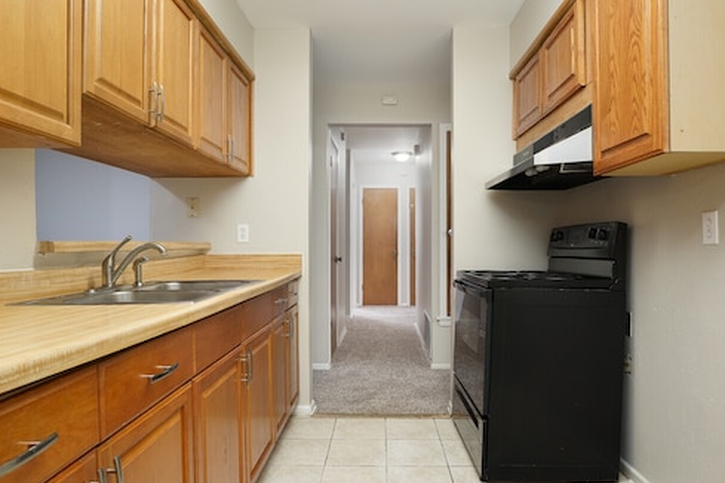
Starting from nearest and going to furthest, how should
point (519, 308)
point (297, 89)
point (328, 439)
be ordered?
point (519, 308), point (328, 439), point (297, 89)

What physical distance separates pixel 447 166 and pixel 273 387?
7.45 feet

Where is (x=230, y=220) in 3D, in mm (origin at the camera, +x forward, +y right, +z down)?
(2768, -811, -131)

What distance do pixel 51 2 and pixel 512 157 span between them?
7.46ft

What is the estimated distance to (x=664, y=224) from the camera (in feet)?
5.37

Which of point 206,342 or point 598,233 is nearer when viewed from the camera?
point 206,342

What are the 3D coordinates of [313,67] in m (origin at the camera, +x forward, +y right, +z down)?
(3.34, -0.36, -1.30)

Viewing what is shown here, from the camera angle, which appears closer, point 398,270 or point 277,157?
point 277,157

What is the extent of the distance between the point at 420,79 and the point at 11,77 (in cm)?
292

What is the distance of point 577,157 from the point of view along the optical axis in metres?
1.76

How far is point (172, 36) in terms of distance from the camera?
1.81 meters

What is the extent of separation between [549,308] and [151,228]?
233 cm

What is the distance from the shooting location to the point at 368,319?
613cm

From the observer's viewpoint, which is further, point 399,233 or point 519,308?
point 399,233

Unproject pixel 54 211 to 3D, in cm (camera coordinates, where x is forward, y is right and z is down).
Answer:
(178, -120, -12)

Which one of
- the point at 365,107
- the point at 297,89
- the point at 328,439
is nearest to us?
the point at 328,439

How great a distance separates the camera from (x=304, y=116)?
2751 millimetres

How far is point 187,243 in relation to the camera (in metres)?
2.49

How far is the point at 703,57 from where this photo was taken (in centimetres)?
124

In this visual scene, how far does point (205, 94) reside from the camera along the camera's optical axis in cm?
211

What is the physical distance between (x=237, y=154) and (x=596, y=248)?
1938 millimetres

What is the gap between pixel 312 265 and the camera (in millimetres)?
3131

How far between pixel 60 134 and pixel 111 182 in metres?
1.27
